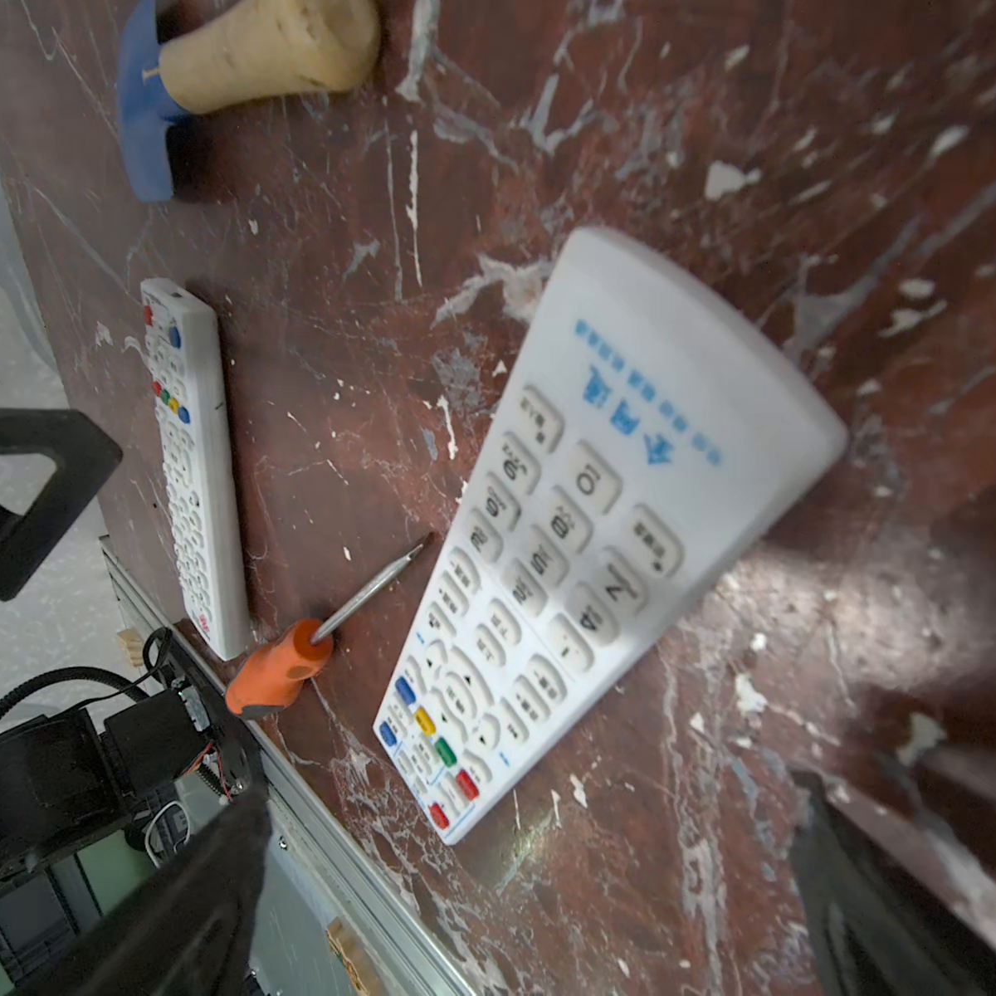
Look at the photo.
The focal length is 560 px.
Plotting raw top-origin pixel (x, y) centers on a standard y-up chart, which point sits nearer the chart's bottom, the orange-handled screwdriver located at (279, 673) or the wooden-handled hammer located at (227, 77)? the wooden-handled hammer
Is the wooden-handled hammer located at (227, 77) inside a full-height crop that spans from the image's left edge to the gripper? yes
In a camera frame with z pointing forward, is the z-offset from the wooden-handled hammer located at (227, 77) to the orange-handled screwdriver located at (279, 673) positive or negative? positive
Would the orange-handled screwdriver located at (279, 673) need a longer hook than the wooden-handled hammer located at (227, 77) to pull it in to the camera? yes
